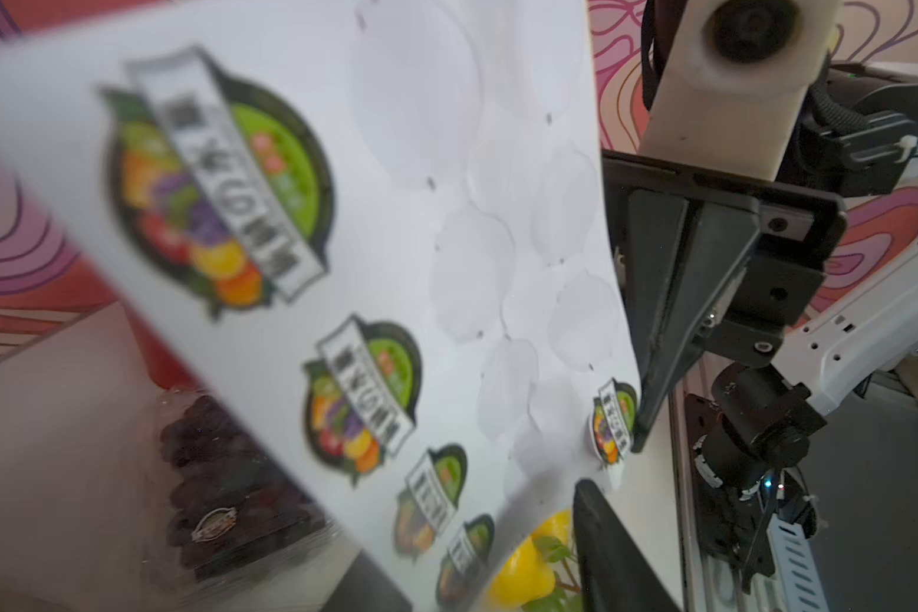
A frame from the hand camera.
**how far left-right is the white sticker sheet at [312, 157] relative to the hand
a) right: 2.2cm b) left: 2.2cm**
b

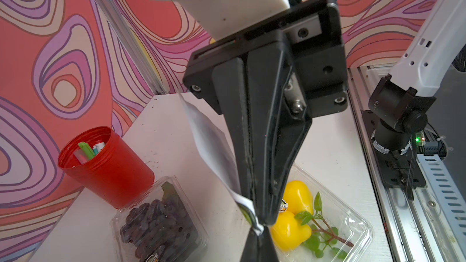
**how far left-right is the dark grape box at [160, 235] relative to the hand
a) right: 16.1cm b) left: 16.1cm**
b

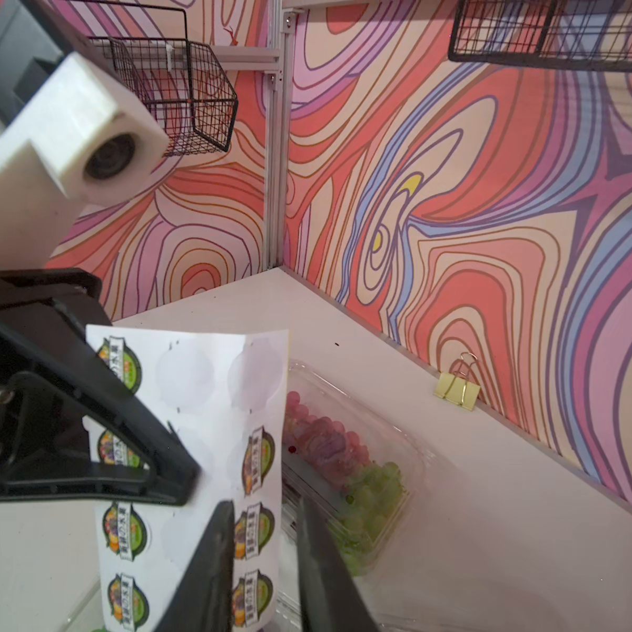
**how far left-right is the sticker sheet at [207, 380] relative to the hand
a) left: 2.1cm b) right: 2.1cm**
a

